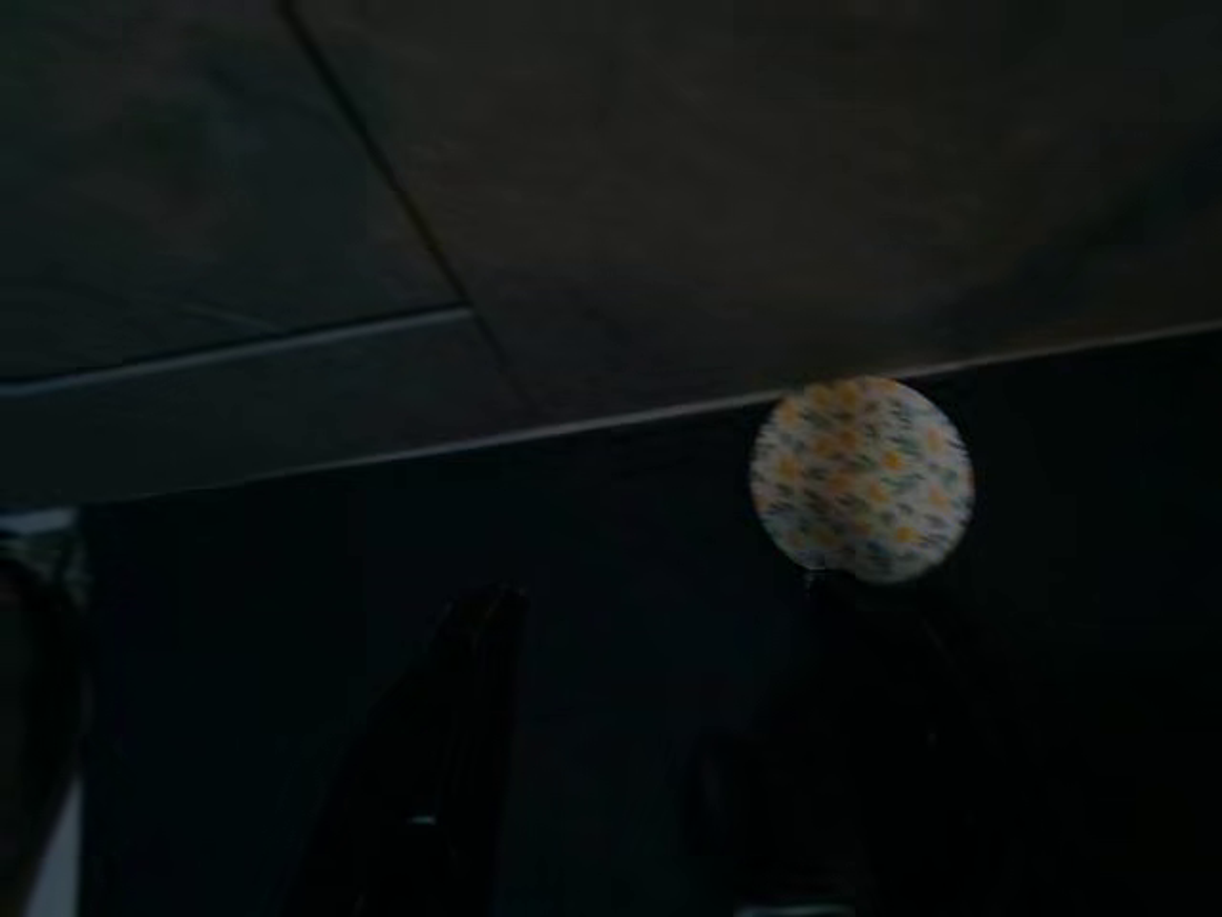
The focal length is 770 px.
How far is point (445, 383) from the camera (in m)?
0.499
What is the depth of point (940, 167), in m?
0.323
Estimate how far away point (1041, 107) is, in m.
0.291
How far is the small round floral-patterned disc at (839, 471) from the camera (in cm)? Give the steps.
Real size: about 19.3 cm
Edge pixels: (755, 454), (971, 500)
Size in the image = sqrt((971 - 755)^2 + (500 - 454)^2) = 221 px
Depth = focal length * real size / size in the image = 770 * 19.3 / 221 = 67.2 cm
